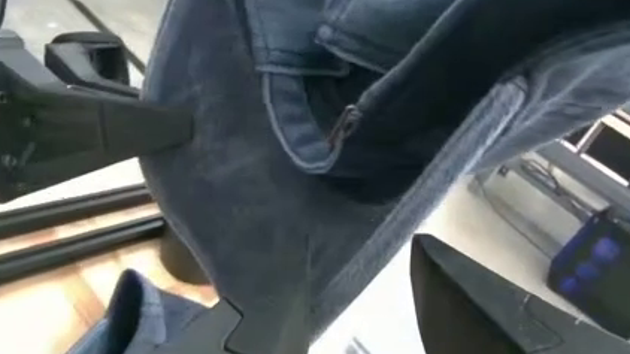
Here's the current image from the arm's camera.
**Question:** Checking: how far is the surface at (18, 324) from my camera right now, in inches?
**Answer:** 16.4 in

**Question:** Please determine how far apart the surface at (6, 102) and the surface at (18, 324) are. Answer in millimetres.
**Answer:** 319 mm

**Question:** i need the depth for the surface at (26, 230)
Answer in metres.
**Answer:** 0.472 m

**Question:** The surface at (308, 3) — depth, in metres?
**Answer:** 0.161 m

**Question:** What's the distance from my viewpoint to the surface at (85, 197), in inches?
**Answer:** 20.6 in

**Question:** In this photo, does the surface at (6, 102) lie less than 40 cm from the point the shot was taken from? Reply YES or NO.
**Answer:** YES

